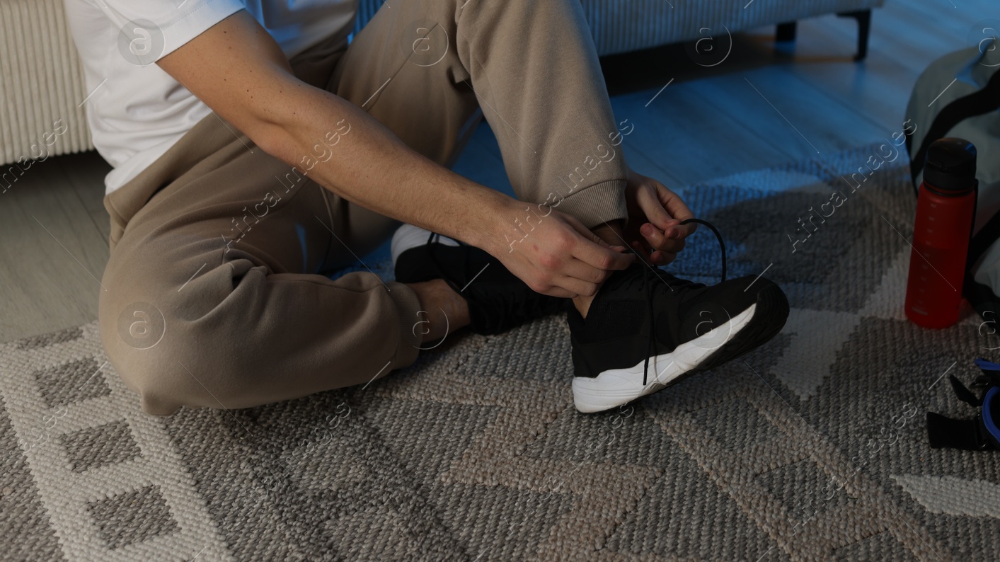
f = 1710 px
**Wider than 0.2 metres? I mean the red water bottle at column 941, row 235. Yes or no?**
No

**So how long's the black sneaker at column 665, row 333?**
0.26 metres

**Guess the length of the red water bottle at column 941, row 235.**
0.25 metres

